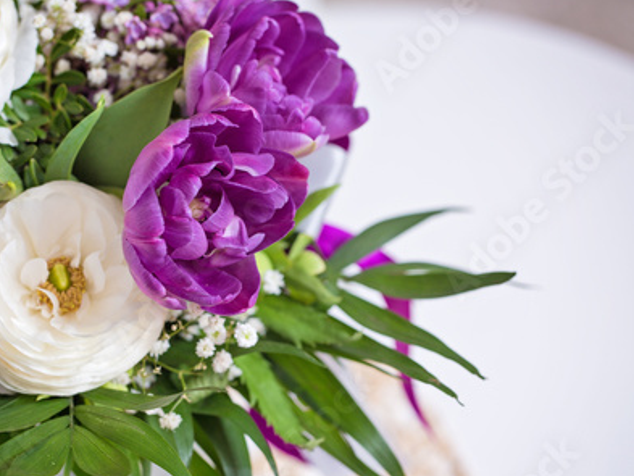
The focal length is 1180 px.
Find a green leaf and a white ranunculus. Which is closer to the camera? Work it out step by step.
Green leaf: pixel (426, 279), depth ≈ 37.6 cm
White ranunculus: pixel (34, 323), depth ≈ 31.9 cm
Comparison: 31.9 < 37.6
Closer: white ranunculus
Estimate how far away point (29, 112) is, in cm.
34.7
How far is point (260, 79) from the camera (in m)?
0.319
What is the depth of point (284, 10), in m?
0.332
